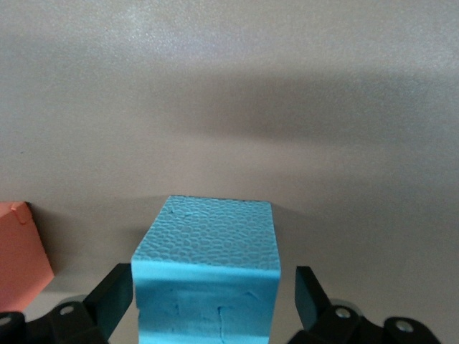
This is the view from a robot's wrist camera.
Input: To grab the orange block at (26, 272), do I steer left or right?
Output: The lateral correction needed for the orange block at (26, 272) is to the left.
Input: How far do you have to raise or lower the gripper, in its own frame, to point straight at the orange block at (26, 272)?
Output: To bring the jaws onto the orange block at (26, 272) vertically in the wrist view, the gripper should travel 0.3 cm up.
